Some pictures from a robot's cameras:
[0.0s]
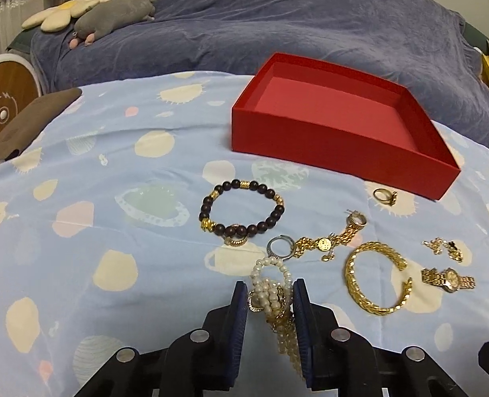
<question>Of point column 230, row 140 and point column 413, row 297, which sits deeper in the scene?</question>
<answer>point column 230, row 140</answer>
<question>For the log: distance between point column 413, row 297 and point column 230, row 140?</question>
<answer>roughly 22.8 centimeters</answer>
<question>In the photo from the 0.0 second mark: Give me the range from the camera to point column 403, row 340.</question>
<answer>roughly 12.3 centimeters</answer>
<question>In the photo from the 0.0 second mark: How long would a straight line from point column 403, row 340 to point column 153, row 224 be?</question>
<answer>roughly 20.2 centimeters</answer>
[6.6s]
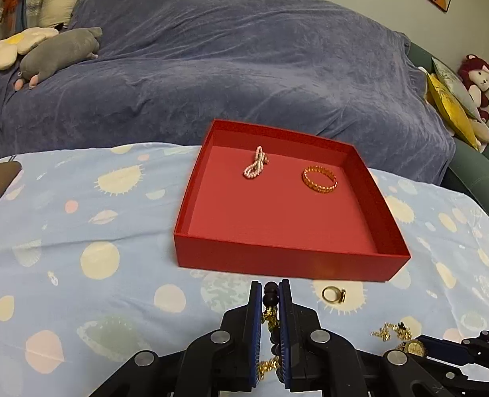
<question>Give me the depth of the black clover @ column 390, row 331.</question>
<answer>roughly 19.9 centimeters</answer>
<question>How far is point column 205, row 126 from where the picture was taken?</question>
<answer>roughly 77.1 centimeters</answer>
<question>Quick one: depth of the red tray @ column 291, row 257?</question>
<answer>roughly 21.5 centimeters</answer>
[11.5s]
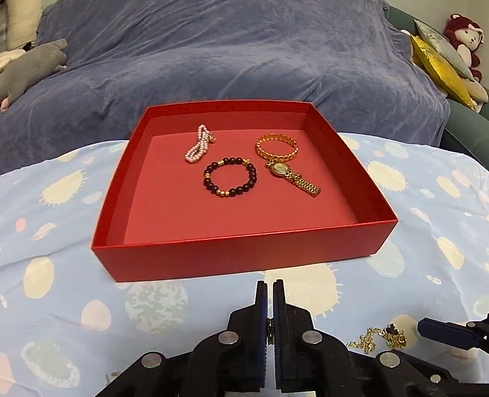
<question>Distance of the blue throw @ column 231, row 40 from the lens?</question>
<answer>roughly 89.1 centimeters</answer>
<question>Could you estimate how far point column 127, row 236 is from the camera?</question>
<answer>roughly 21.4 centimeters</answer>
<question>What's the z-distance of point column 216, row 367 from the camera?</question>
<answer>roughly 5.9 centimeters</answer>
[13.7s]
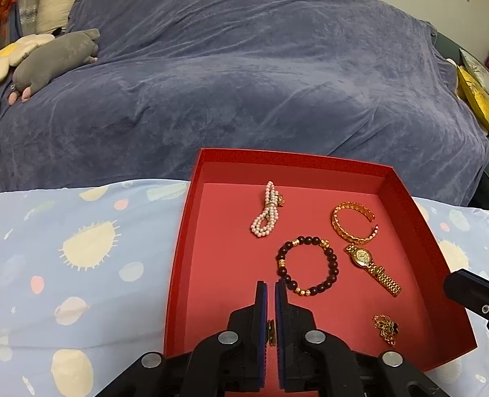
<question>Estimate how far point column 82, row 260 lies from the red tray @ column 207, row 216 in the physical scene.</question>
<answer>roughly 14.2 centimeters</answer>
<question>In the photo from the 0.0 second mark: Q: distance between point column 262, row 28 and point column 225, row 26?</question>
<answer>roughly 14.5 centimeters</answer>
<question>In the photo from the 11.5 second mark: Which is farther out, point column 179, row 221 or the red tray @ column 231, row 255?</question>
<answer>point column 179, row 221</answer>
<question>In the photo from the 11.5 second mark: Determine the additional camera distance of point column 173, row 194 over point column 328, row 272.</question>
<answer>roughly 6.2 centimeters</answer>
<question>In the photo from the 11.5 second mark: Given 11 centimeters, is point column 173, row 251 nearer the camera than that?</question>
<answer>nope</answer>
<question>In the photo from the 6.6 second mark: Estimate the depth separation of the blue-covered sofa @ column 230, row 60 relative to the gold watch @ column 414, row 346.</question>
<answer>roughly 79.4 centimeters</answer>
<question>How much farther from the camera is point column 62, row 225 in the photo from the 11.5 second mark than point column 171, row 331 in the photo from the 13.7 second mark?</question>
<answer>8.2 centimeters</answer>
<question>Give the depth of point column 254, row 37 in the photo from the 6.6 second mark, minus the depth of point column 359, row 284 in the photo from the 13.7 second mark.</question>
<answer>76.0 centimeters</answer>
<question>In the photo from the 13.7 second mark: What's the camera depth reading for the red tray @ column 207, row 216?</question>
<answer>roughly 25.9 centimeters</answer>
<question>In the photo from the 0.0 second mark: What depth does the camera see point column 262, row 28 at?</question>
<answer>roughly 75.3 centimeters</answer>
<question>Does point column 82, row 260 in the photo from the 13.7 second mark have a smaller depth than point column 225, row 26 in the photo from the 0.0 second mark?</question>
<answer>yep</answer>
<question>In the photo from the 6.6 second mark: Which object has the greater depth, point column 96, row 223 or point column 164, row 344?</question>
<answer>point column 96, row 223</answer>
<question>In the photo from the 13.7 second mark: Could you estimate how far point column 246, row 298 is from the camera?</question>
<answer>roughly 19.4 centimeters</answer>
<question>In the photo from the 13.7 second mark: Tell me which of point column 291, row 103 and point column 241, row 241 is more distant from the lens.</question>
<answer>point column 291, row 103</answer>
